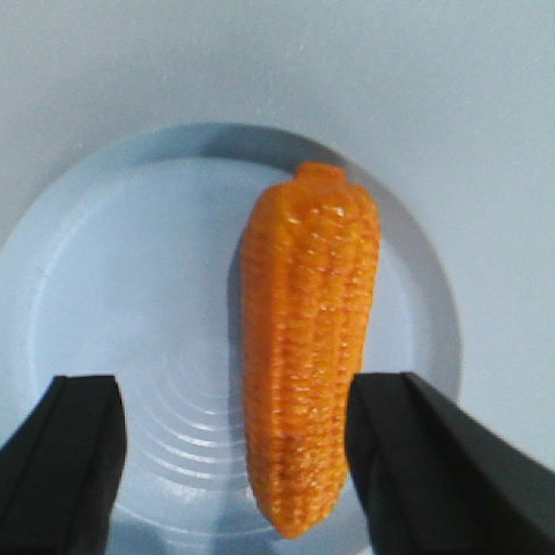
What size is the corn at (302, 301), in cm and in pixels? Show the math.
Actual size: about 13.0 cm
Endpoints: (271, 521), (322, 163)
Size in the image = sqrt((322 - 271)^2 + (521 - 163)^2) = 362 px
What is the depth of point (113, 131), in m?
0.23
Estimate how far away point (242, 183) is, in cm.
22.4
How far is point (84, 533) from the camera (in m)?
0.08
